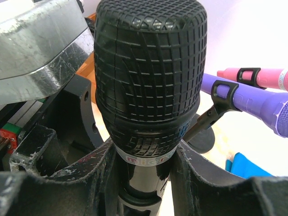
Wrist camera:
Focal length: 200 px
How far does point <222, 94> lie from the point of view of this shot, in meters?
0.278 m
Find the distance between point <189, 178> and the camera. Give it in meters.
0.070 m
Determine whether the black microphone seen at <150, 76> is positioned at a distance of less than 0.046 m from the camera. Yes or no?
No
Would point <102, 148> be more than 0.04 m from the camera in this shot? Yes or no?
Yes
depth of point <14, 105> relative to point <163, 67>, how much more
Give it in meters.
0.021 m
